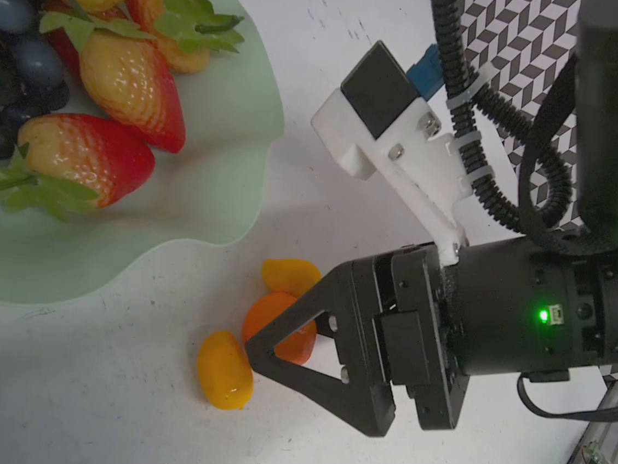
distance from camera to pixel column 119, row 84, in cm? 18.2 cm
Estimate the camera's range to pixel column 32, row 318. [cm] 17.1 cm
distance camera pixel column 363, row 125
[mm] 162 mm
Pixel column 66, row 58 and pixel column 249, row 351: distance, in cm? 14.6 cm
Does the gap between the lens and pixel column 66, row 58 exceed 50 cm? no
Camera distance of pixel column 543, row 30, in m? 0.564 m
